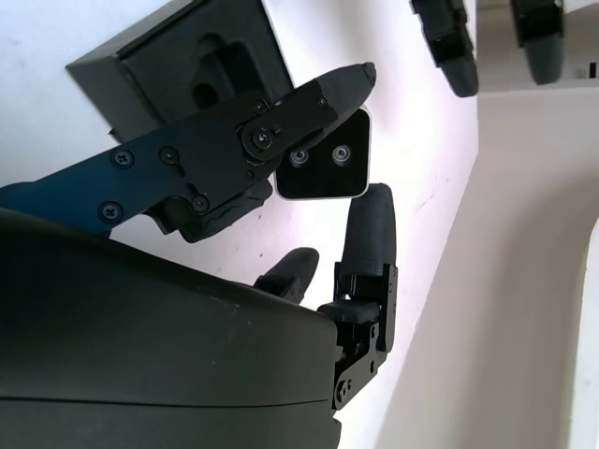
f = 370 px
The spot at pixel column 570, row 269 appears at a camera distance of 79.1cm.
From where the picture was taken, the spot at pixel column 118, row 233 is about 17.1cm away.
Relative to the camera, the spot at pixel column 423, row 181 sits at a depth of 56.0cm.
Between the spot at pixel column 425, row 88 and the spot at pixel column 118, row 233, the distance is 45.7cm.
